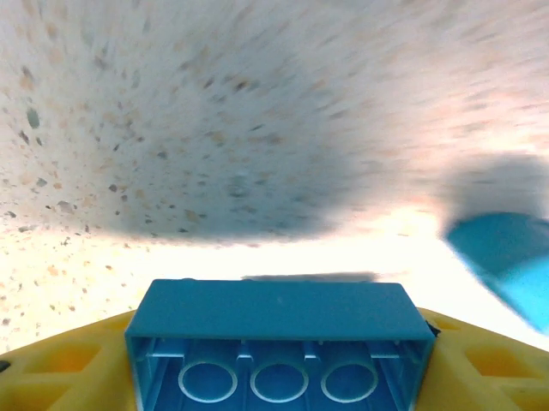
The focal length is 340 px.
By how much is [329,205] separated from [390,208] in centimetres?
2.3

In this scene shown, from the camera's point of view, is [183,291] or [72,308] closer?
[183,291]

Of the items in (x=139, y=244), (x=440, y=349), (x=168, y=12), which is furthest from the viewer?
(x=139, y=244)

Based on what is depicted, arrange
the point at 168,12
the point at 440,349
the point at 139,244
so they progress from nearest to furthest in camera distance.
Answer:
the point at 440,349, the point at 168,12, the point at 139,244

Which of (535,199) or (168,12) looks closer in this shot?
(168,12)

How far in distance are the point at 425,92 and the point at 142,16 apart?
8.7 centimetres

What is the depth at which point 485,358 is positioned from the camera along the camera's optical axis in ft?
0.23

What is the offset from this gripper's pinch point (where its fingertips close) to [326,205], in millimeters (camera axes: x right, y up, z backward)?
(17, 34, -24)

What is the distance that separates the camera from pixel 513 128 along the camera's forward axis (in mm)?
113

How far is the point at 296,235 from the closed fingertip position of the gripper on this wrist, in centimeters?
3.6

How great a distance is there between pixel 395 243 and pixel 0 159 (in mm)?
135

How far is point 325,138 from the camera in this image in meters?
0.11

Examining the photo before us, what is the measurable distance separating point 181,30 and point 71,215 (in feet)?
0.23

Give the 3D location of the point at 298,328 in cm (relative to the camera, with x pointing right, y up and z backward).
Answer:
(0.5, -2.6, -6.9)

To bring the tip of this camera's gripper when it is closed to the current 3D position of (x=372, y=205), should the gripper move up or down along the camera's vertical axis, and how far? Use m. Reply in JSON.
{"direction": "up", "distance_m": 0.034}

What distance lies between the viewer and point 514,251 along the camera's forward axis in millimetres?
102

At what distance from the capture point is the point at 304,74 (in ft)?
0.33

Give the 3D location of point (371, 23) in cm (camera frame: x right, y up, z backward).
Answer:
(2.9, 5.3, -9.7)

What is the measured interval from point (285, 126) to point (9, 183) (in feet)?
0.29

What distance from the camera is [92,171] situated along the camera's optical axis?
4.15 inches

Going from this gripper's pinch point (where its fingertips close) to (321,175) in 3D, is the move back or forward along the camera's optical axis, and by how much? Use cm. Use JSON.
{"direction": "forward", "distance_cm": 2.0}

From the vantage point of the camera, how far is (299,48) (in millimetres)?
98

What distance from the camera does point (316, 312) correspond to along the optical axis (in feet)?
0.24

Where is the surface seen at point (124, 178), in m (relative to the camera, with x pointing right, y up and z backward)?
(-0.048, 0.009, -0.107)

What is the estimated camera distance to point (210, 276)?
0.404 feet

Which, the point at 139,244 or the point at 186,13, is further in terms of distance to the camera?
the point at 139,244

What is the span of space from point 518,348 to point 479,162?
2.74 inches
